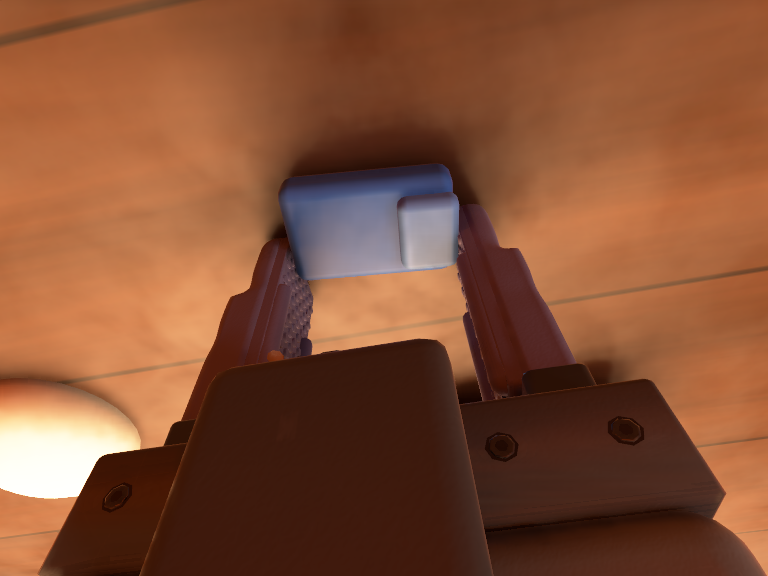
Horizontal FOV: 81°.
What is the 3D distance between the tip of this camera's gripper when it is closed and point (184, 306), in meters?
0.076

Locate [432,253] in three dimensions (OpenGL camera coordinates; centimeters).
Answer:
(1.5, 1.0, -13.6)

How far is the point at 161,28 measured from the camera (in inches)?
4.47

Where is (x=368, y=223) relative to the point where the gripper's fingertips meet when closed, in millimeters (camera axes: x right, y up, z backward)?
(-3, 8, 23)

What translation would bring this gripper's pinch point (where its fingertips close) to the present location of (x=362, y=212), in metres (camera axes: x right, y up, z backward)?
(-0.004, 0.011, 0.025)

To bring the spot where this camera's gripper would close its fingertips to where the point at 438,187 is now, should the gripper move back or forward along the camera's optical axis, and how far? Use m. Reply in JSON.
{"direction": "back", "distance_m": 0.029}

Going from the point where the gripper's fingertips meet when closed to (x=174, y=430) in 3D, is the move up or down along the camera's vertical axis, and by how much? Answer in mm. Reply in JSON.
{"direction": "down", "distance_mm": 40}

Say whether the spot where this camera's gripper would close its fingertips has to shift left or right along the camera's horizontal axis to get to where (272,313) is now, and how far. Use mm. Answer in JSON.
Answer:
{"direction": "left", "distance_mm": 28}

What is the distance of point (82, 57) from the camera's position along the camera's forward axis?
0.384 ft

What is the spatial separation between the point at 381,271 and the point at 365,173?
32 millimetres

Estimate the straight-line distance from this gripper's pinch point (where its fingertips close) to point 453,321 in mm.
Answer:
44

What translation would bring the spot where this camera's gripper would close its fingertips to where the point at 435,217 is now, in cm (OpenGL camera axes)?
(1.7, 0.9, 2.9)

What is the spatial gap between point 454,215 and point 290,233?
0.050m

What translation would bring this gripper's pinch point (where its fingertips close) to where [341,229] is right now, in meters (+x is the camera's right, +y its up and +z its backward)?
(-0.011, 0.006, 0.022)

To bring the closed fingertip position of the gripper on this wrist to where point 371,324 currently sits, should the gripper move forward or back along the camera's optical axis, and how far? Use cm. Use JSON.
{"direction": "forward", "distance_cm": 2.0}

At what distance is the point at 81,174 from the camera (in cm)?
13.6

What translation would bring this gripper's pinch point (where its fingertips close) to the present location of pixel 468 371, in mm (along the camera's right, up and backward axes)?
(39, -48, -39)

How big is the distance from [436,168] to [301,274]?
54mm

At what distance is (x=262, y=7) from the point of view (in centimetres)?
11.2

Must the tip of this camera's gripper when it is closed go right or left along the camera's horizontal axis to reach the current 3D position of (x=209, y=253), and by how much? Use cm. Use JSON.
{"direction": "left", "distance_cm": 5.8}
